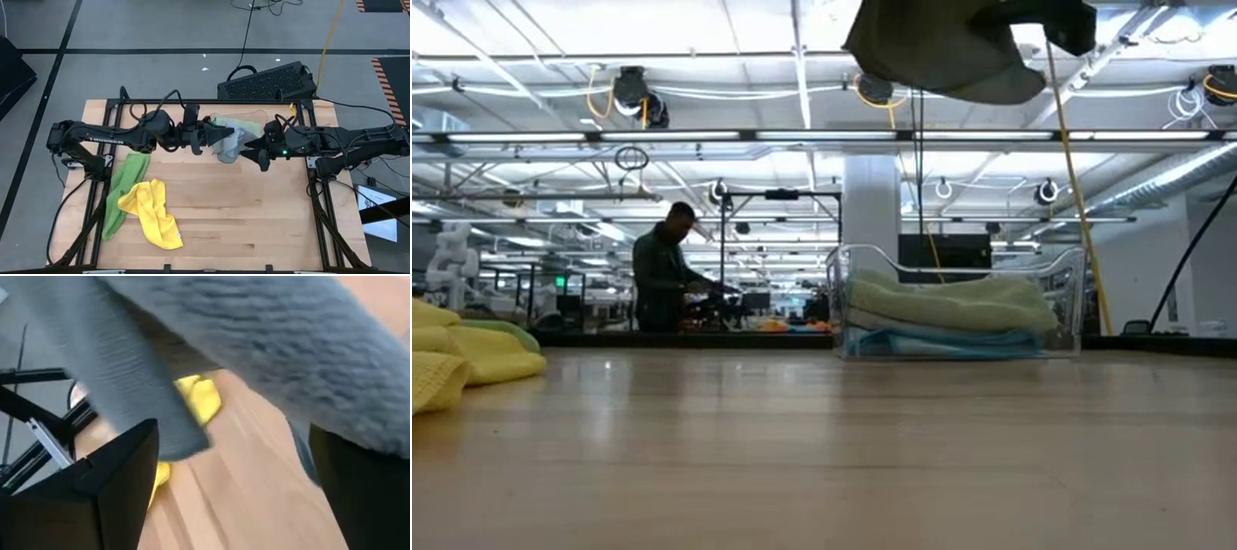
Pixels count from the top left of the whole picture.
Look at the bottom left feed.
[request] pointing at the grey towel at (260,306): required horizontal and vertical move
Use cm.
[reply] Right 0.4 cm; up 4.4 cm
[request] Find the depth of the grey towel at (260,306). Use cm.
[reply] 7.9 cm
